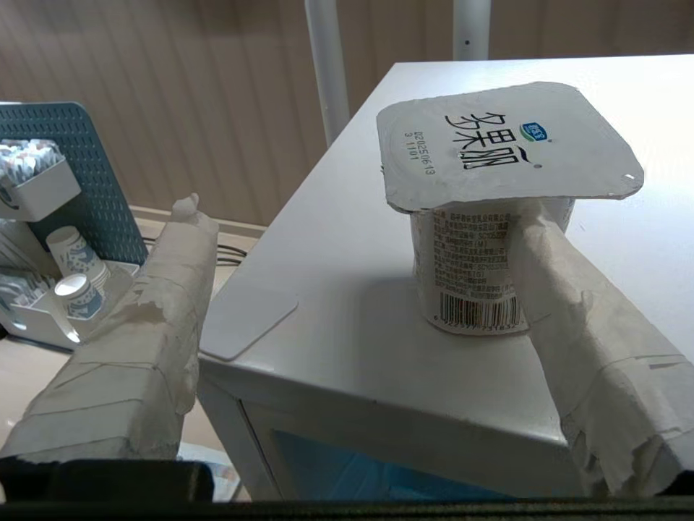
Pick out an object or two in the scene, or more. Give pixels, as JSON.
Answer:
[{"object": "sealed cup", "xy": [486, 216]}]

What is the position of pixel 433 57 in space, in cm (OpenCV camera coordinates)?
(12.1, -28.8, 67.0)

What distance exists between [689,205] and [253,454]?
0.218m

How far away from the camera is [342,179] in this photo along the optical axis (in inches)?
10.06

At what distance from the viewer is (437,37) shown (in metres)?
0.652

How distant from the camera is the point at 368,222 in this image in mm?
222

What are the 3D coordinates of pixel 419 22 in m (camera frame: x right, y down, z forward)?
(0.098, -0.327, 0.648)

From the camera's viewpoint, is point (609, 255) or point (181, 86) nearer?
point (609, 255)

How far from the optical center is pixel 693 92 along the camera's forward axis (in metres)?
0.282

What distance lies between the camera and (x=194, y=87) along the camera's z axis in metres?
0.856

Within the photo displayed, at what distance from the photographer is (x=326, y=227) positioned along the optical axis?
223 mm

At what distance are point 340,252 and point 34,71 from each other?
1.136 m

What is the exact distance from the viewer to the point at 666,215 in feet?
0.665

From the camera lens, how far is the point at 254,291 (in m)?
0.196

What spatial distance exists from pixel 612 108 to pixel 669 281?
147 mm

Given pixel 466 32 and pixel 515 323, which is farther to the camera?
pixel 466 32

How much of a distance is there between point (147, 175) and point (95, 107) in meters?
0.178

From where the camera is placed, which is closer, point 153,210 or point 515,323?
point 515,323
